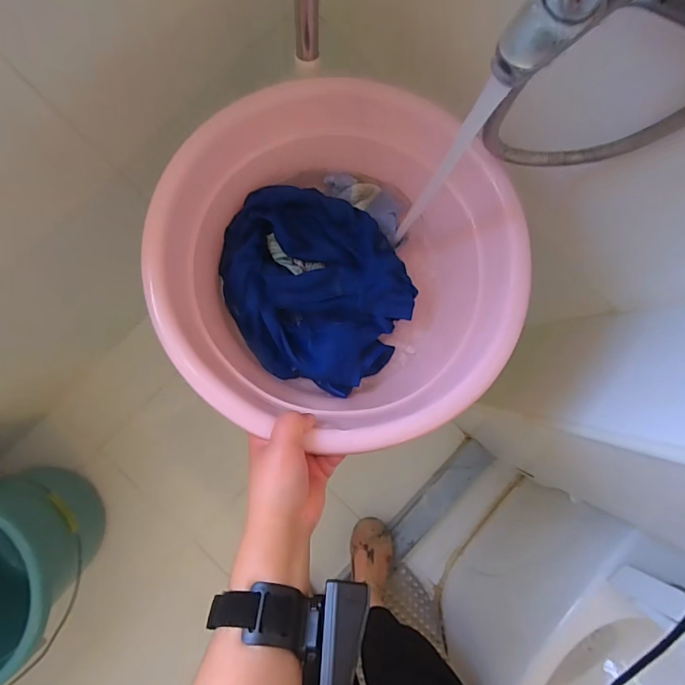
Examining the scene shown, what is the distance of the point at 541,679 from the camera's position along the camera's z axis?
2.099 ft

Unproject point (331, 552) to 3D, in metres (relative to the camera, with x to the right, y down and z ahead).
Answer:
(-0.026, 0.478, 0.998)

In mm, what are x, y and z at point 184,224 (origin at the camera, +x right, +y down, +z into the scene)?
(-145, -108, 402)

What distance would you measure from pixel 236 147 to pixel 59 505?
2.592 feet

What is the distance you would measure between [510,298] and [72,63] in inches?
18.17

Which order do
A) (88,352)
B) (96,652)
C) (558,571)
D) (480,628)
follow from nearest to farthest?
(558,571)
(480,628)
(88,352)
(96,652)

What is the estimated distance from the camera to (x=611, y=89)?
15.53 inches

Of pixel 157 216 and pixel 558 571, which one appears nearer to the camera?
pixel 157 216

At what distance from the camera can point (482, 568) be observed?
3.112 ft

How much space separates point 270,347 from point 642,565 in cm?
59.8

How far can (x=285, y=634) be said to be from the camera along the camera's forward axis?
275mm

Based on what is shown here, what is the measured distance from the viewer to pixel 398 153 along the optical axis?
459 millimetres

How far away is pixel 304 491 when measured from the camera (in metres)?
0.338

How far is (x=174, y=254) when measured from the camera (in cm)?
39.2

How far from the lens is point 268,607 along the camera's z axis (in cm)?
28.3

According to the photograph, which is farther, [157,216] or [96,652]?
[96,652]

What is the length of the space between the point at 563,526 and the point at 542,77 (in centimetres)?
71.8

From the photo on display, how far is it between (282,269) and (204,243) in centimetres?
8.2

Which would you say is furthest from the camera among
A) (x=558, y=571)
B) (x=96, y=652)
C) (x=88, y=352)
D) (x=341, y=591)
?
(x=96, y=652)

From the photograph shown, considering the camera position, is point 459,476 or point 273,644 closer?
point 273,644

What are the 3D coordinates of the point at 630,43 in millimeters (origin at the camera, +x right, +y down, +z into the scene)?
(241, -251, 368)

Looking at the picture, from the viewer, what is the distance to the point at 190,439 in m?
1.297

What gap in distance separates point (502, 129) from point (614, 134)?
0.114 metres
